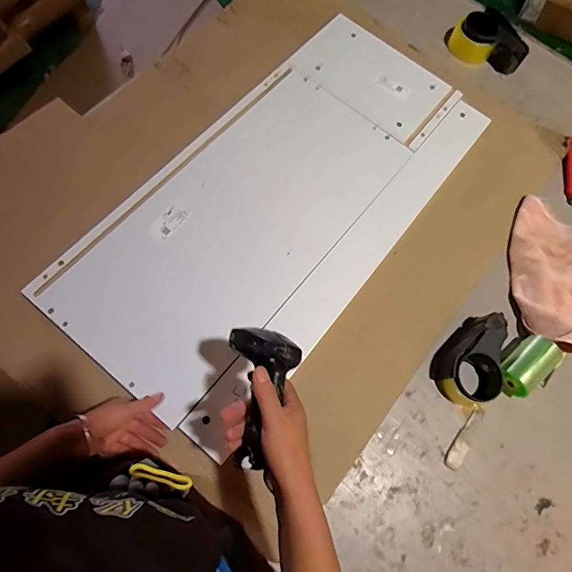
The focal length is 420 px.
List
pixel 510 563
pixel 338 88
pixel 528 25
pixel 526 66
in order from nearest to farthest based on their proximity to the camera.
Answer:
pixel 510 563
pixel 338 88
pixel 526 66
pixel 528 25

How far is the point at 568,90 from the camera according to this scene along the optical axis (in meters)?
0.918

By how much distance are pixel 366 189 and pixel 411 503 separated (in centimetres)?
52.8

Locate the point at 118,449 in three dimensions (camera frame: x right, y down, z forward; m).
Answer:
(-0.239, 0.234, 0.601)

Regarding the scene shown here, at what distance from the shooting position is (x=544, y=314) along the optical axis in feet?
2.309

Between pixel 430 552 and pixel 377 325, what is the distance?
0.346 m

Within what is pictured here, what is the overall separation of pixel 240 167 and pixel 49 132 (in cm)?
37.4

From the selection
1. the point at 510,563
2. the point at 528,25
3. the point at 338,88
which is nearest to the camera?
the point at 510,563

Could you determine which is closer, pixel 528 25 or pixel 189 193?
pixel 189 193

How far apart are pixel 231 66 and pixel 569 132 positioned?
2.410 feet

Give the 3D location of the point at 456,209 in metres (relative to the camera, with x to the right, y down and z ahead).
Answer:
(0.320, -0.144, 0.787)

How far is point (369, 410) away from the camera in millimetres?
683

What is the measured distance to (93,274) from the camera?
0.661 meters

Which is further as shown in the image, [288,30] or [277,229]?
[288,30]

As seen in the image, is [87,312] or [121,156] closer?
[87,312]

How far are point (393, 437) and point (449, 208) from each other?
42.4 centimetres

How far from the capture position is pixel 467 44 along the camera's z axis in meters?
0.925

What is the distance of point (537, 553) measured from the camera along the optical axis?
63.1cm

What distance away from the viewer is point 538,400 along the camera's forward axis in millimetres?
707

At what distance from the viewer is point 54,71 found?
183.6cm

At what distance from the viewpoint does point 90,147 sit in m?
0.854

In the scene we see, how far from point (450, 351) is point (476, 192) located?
0.316 metres

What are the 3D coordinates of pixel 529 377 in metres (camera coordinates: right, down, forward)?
(0.388, 0.146, 0.670)
